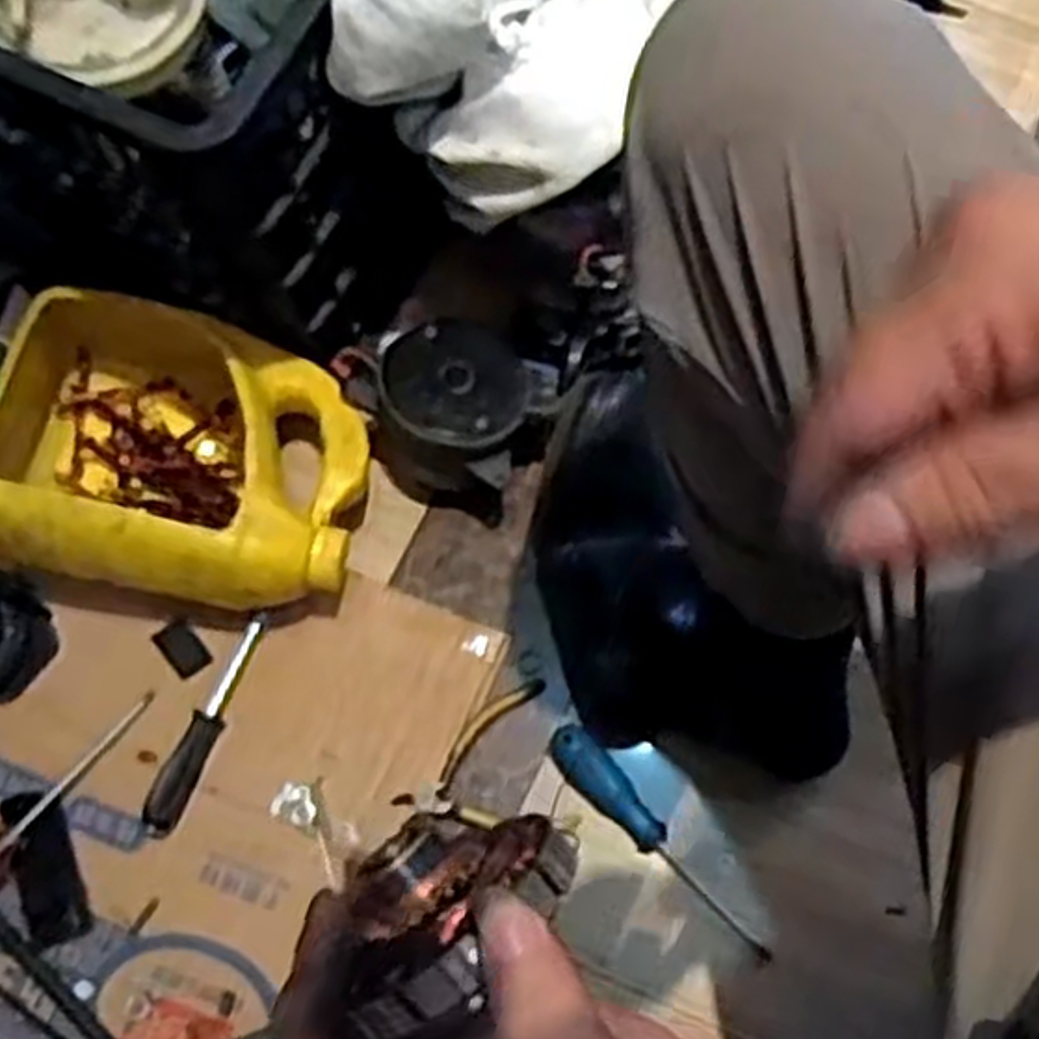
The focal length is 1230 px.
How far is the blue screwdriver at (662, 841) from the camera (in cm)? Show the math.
Edge pixels: (550, 736), (773, 942)
Actual span parallel to the image plane ≈ 19.5 cm
Span in pixels = √((773 − 550)² + (942 − 736)²) = 304 px
Distance = focal length × actual span ÷ span in pixels = 1230 × 19.5 ÷ 304 = 78.9 cm
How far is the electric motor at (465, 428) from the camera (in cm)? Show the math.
Edge pixels: (474, 321), (474, 516)
Actual span parallel to the image plane ≈ 13.1 cm
Span in pixels = 516 − 321 = 195 px
Distance = focal length × actual span ÷ span in pixels = 1230 × 13.1 ÷ 195 = 82.6 cm
